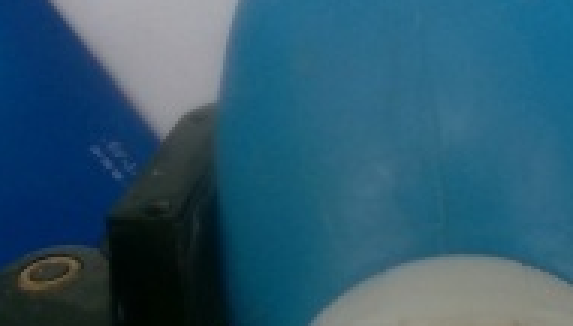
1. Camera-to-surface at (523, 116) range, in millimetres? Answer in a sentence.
The camera sees the surface at (523, 116) at a depth of 72mm.
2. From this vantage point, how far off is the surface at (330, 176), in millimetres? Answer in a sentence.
The surface at (330, 176) lies at roughly 75mm from the camera.
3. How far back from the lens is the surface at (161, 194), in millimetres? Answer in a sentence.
From the viewpoint of this photo, the surface at (161, 194) is 82mm away.
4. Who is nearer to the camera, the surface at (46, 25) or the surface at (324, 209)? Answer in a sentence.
Of the surface at (324, 209) and the surface at (46, 25), the one nearer the lens is the surface at (324, 209).
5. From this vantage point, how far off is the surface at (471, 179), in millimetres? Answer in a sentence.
Seen from the camera, the surface at (471, 179) lies at a depth of 71mm.
